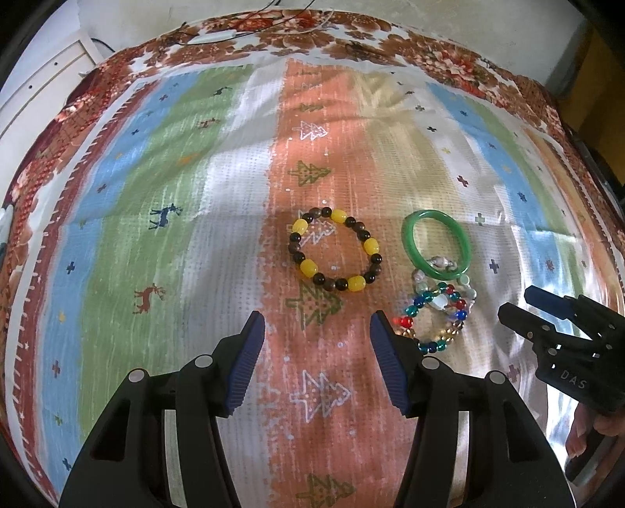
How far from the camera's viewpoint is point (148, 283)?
0.168 m

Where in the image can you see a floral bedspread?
(351,35)

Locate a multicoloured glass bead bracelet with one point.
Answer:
(434,319)

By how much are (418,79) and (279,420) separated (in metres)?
0.636

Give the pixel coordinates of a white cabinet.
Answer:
[42, 81]

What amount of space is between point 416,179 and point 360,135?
0.304 feet

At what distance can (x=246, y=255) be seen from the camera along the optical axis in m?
0.189

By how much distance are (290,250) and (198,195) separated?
11.1 centimetres

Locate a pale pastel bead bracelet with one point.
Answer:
[443, 263]

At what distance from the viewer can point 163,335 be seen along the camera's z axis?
15.2 cm

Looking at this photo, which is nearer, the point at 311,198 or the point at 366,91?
the point at 311,198

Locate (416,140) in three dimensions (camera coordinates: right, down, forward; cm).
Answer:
(13.7, -16.1, 28.1)

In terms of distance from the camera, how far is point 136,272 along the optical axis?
0.170 metres

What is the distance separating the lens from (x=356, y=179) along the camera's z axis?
237 mm

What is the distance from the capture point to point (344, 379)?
155 millimetres

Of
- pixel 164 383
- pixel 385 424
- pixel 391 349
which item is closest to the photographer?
pixel 164 383

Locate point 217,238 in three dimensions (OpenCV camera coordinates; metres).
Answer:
(-0.085, -0.016, 0.193)

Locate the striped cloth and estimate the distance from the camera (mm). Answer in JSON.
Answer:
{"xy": [156, 218], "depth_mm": 195}

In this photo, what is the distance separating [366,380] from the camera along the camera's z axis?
6.12 inches

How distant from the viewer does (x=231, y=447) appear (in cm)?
12.1

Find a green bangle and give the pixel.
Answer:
[436,242]

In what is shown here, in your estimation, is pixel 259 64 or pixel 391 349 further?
pixel 259 64

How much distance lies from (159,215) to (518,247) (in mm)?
405
